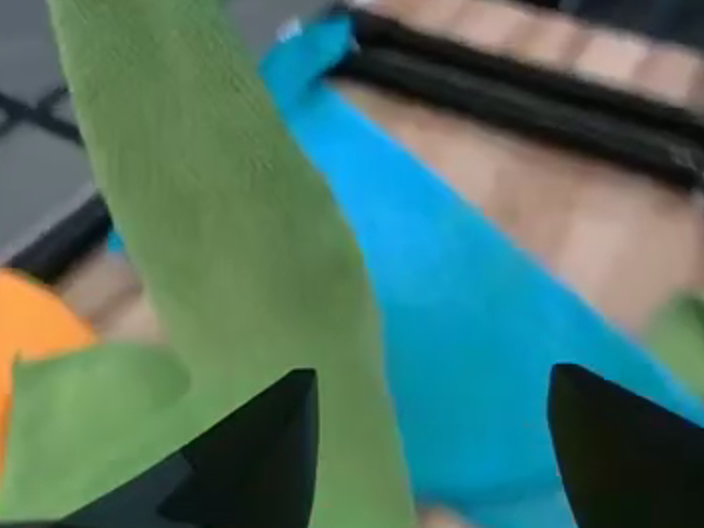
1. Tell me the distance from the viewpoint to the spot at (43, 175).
1.724 meters
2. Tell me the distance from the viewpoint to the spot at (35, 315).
0.332 meters
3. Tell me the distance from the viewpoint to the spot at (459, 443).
0.297 meters
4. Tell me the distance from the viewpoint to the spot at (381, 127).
0.475 meters
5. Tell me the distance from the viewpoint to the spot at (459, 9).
0.605 meters
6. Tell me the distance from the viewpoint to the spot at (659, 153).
0.433 meters
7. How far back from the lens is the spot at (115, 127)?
0.156 meters
